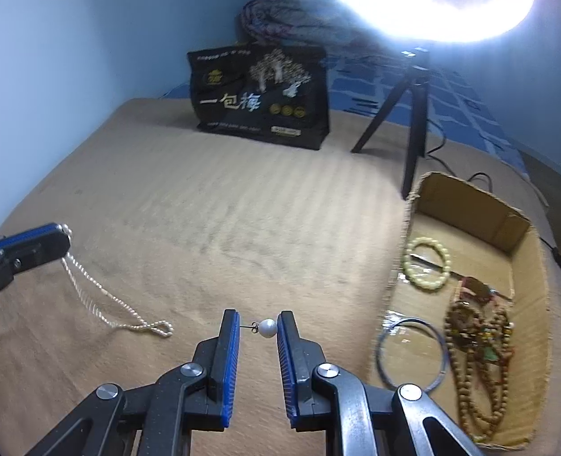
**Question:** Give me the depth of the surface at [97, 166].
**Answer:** 420 mm

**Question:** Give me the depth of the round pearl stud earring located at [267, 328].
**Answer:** 120 mm

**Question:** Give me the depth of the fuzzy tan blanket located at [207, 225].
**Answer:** 315 mm

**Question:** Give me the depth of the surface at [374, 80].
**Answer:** 745 mm

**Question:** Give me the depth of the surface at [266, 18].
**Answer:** 865 mm

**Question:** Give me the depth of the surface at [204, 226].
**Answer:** 315 mm

